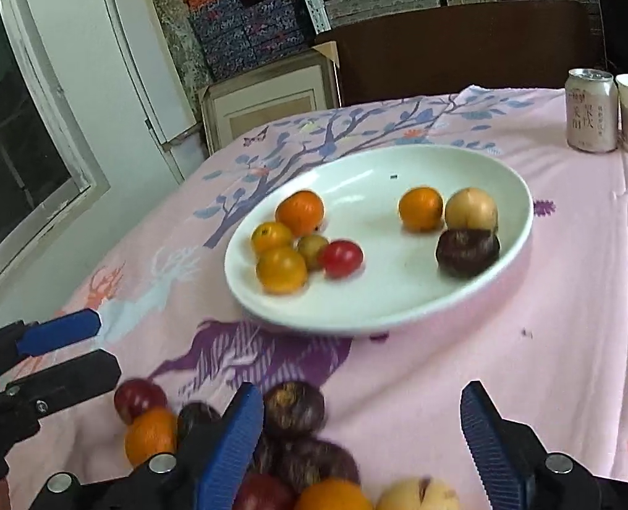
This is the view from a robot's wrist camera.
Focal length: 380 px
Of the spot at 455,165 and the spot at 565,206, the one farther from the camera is the spot at 455,165.
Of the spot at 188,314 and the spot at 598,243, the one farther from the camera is the spot at 188,314.
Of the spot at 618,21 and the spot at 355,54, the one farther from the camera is the spot at 355,54.
